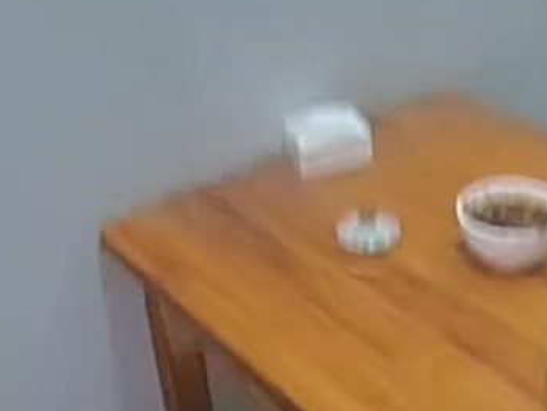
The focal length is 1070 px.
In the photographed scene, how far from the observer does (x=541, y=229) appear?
3.841 ft

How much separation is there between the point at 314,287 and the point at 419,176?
28.4 centimetres

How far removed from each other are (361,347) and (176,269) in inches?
10.07

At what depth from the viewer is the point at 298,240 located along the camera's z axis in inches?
51.16

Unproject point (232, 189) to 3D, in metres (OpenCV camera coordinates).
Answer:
(-0.053, -0.022, 1.407)

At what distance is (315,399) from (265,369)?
0.213 feet

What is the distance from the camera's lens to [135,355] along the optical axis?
144.3 cm

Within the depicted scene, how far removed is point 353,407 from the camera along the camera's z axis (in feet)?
3.351

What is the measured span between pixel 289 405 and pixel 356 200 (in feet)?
1.267

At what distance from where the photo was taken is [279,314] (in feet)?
3.772

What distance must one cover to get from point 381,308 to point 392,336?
5.6 centimetres

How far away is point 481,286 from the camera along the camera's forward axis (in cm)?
117.4

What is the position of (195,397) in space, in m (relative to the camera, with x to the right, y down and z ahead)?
(-0.105, 0.259, 1.474)

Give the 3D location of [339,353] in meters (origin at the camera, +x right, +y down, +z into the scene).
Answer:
(0.067, 0.149, 1.088)

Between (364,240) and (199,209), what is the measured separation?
0.734 ft

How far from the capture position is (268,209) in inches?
53.77

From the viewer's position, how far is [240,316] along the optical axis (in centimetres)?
115.0

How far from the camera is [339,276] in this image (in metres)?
1.219
